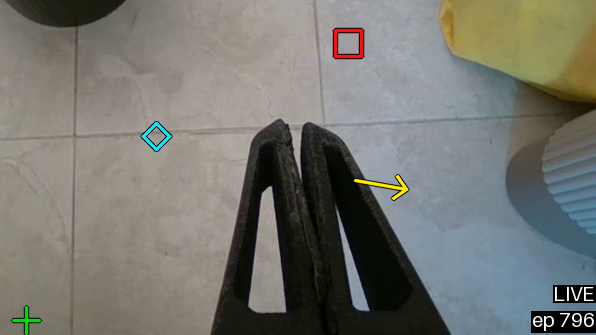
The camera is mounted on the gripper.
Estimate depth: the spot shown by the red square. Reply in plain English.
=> The spot shown by the red square sits about 68.8 cm away.
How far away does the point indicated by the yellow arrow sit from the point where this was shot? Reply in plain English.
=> It's about 65.7 cm away.
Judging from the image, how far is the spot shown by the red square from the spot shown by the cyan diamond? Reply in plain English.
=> Approximately 26.1 cm.
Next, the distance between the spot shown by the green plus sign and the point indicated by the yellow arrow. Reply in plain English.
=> It's about 45.9 cm.
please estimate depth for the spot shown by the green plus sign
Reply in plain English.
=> Estimated at 60.8 cm.
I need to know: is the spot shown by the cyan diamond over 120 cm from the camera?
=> no
